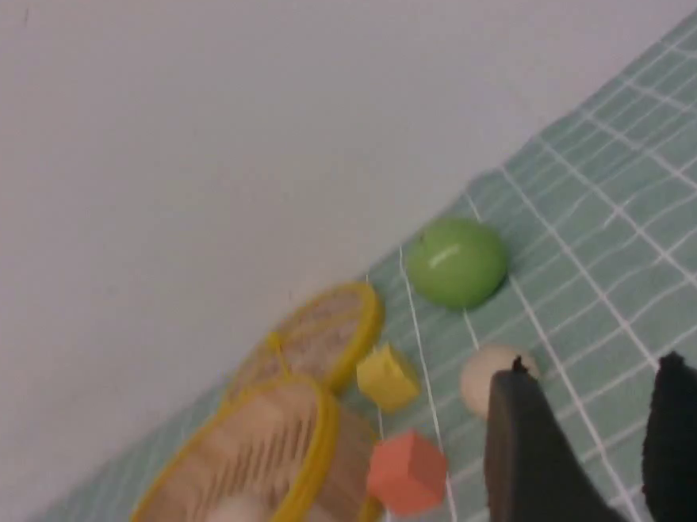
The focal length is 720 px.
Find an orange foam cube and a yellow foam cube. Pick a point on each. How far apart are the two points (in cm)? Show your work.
Orange foam cube: pixel (407, 471), depth ≈ 37.8 cm
Yellow foam cube: pixel (386, 376), depth ≈ 46.7 cm
Gap in the image plane ≈ 3.4 cm
Depth gap = 46.7 - 37.8 = 8.9 cm
Straight-line distance = √(gap in the image plane² + depth gap²) = √(3.4² + 8.9²) = 9.5 cm
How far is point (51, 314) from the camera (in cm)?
69.0
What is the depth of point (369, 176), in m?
0.631
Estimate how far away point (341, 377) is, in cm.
53.3
